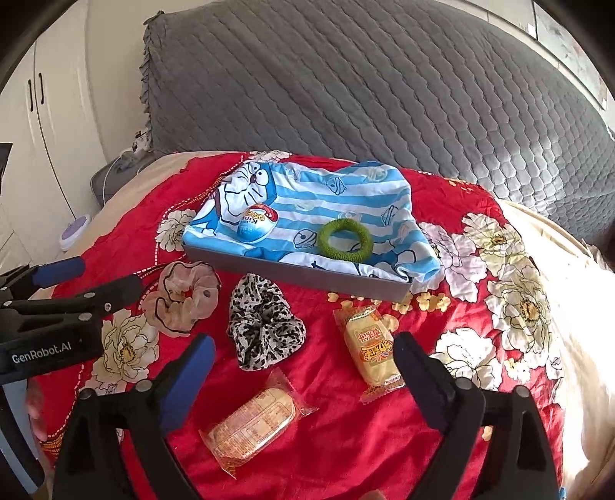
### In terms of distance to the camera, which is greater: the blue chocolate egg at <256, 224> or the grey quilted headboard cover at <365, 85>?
the grey quilted headboard cover

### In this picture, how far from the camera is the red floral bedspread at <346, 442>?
about 16.0cm

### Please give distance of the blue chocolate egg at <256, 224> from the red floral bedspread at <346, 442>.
about 27.3cm

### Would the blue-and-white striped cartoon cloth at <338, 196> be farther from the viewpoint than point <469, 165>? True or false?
false

